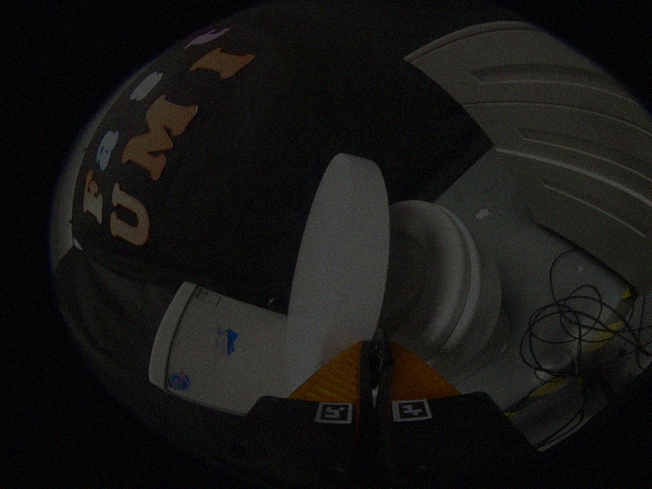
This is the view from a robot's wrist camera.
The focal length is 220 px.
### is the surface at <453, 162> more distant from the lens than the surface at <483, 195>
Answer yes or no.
Yes

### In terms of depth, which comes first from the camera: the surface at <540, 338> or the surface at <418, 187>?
The surface at <540, 338>, by the look of it.

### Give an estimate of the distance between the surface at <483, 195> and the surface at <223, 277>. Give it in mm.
My estimate is 1459 millimetres.

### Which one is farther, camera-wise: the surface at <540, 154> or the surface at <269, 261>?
The surface at <269, 261> sits farther back.

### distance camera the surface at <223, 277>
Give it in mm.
About 1205 millimetres.

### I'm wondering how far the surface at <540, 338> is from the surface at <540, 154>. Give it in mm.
Roughly 487 millimetres.

